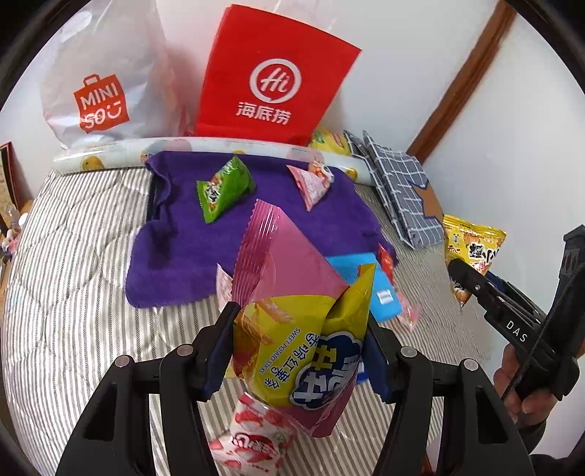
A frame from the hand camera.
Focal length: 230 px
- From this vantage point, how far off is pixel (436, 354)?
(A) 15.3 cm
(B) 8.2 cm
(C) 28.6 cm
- (C) 28.6 cm
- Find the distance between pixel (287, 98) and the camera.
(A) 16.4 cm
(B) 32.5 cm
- (B) 32.5 cm
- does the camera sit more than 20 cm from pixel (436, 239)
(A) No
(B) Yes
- (B) Yes
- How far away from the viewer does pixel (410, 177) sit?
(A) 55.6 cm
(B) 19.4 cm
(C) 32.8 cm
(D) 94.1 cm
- (A) 55.6 cm
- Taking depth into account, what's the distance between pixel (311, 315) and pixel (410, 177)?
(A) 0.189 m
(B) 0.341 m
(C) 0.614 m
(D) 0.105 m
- (C) 0.614 m
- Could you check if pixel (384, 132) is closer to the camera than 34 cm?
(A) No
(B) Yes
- (A) No
